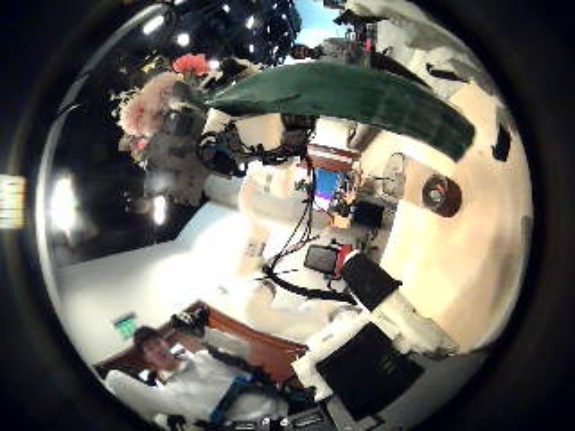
1. How far is pixel (196,218) to pixel (322,126), in m?
Roughly 4.16 m.
2. How far is pixel (315,316) to pixel (254,131), in m?
Roughly 0.47 m.
3. How far is pixel (185,293) to pixel (202,252), in m?
Roughly 0.76 m.
4. At what distance from the camera does pixel (185,293) appear, in m?
Roughly 1.28 m.
